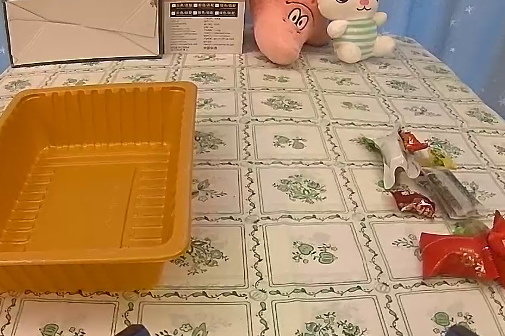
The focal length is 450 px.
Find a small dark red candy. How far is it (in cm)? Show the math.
Pixel: (414, 202)
Endpoints: (392, 196), (436, 211)
Apparent size = sqrt((436 - 392)**2 + (211 - 196)**2) = 46 px
Actual size ~ 4.7 cm
Distance from the camera = focal length * actual size / apparent size = 450 * 4.7 / 46 = 46.0 cm
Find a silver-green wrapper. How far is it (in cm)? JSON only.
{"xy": [392, 154], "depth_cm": 47.8}
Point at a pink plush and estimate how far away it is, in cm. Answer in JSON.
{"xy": [283, 6], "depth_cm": 67.7}
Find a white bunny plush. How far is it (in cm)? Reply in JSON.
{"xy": [354, 6], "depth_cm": 66.0}
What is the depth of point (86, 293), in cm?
32.0
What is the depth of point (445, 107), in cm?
63.8
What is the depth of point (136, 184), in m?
0.426
